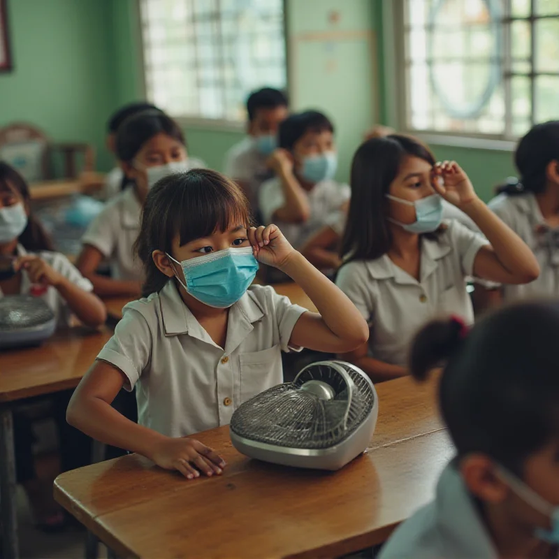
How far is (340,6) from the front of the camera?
5473 mm

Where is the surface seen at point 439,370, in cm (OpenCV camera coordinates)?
(37, 21, 196)

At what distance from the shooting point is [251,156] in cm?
455

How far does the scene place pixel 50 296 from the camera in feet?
8.51

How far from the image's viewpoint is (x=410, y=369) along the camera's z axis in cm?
103

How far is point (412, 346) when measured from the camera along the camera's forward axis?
103 cm

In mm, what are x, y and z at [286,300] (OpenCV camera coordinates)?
(15, 47, 1879)

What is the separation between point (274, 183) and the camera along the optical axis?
391 centimetres

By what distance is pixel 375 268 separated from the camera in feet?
7.52

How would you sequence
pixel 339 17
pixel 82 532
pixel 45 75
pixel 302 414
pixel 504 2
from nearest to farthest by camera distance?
pixel 302 414 < pixel 82 532 < pixel 504 2 < pixel 339 17 < pixel 45 75

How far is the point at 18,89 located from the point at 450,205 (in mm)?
6090

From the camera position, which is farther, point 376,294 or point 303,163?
point 303,163

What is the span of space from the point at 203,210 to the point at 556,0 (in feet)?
10.6

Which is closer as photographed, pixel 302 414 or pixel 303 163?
pixel 302 414

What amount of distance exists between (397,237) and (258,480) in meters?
1.09

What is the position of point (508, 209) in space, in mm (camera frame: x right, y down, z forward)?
(721, -221, 2695)

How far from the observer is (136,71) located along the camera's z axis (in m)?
7.98

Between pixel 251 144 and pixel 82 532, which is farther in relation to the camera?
pixel 251 144

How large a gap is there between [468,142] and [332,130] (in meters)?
1.26

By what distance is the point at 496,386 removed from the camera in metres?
0.88

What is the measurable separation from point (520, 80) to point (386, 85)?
3.71 feet

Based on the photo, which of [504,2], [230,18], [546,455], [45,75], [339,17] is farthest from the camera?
[45,75]

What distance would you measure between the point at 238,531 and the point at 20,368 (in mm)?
1102
